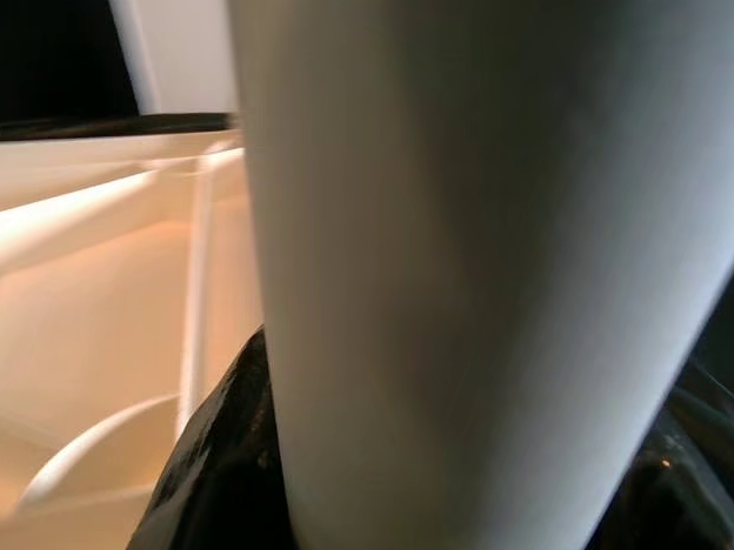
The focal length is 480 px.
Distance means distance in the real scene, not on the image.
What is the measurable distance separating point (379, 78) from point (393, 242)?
17 mm

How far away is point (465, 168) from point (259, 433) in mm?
41

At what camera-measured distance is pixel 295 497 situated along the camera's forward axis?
6.1 cm

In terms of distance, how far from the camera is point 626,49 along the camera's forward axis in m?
0.043

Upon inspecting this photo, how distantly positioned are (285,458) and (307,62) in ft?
0.156

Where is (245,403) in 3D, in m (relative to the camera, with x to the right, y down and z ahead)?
(-0.016, 0.017, 0.064)

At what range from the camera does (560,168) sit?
0.150 feet

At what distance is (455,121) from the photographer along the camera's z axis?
0.150ft

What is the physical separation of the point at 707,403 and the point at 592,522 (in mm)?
23

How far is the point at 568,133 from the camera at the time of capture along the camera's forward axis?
0.045 meters

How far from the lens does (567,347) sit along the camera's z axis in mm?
53

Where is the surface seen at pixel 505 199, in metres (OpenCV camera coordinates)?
(0.014, -0.007, 0.047)

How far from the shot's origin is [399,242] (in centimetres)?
5.1

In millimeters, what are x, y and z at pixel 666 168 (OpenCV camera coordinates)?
(30, -11, 47)

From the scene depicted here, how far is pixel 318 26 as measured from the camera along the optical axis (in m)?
0.045

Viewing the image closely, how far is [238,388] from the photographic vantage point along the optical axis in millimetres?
66

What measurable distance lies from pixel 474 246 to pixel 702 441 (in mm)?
43
